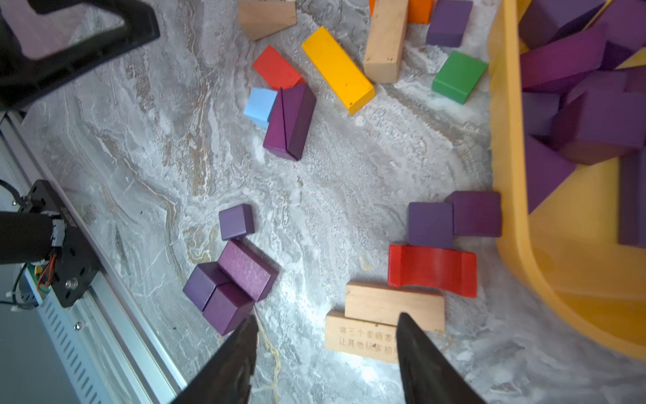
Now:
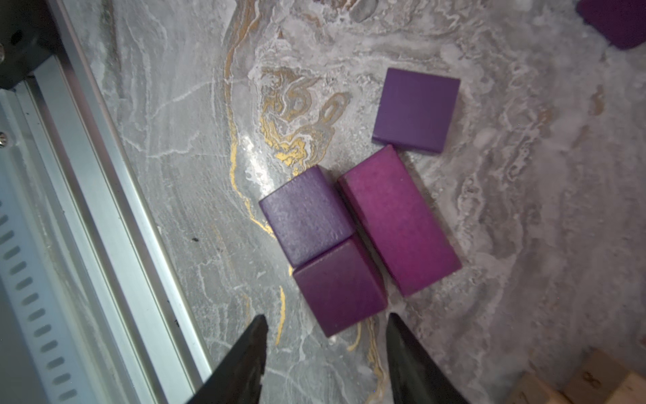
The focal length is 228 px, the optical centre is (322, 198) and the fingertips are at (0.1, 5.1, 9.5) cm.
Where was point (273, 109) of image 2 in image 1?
[191, 246]
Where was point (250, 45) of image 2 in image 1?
[176, 225]
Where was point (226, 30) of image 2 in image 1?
[165, 223]
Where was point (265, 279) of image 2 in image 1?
[209, 331]
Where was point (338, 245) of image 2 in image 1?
[214, 291]
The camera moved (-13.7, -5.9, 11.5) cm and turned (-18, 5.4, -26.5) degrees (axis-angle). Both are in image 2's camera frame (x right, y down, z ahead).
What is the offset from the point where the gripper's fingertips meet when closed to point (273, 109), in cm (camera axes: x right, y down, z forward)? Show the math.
Match in image 1: (191, 246)
Lens distortion: small
With the camera's turn undone = (191, 246) rotated by (18, -5.4, 26.5) degrees = (166, 102)
Parallax in x = 166 − 273 = -107 px
Pixels from centre = 166 − 322 = -156 px
Depth = (focal length × move right − pixels from centre × move ahead) / parallax = (228 × (-13.7) − (-156) × 11.5) / (-107) = (-3123.6 − (-1794)) / (-107) = -1329.6 / (-107) = 12.4 cm
Right of the camera ≈ -2.7 cm
Down from the camera ≈ -4.5 cm
Offset = (right, down, depth) − fingertips = (-2.7, -4.5, 12.4) − (0.1, 5.1, 9.5) = (-2.8, -9.6, 2.9) cm
If I closed now, would that point be between the fingertips? no
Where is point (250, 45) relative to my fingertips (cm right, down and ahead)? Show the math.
Match in image 1: (176, 225)
Lens distortion: small
With the camera's turn undone = (176, 225) rotated by (18, -5.4, 26.5) degrees = (155, 71)
Parallax in x = 155 − 250 = -95 px
Pixels from centre = 155 − 322 = -167 px
Depth = (focal length × move right − pixels from centre × move ahead) / parallax = (228 × (-13.7) − (-167) × 11.5) / (-95) = (-3123.6 − (-1920.5)) / (-95) = -1203.1 / (-95) = 12.7 cm
Right of the camera ≈ -4.0 cm
Down from the camera ≈ -8.0 cm
Offset = (right, down, depth) − fingertips = (-4.0, -8.0, 12.7) − (0.1, 5.1, 9.5) = (-4.1, -13.1, 3.2) cm
If I closed now, would that point be between the fingertips? no
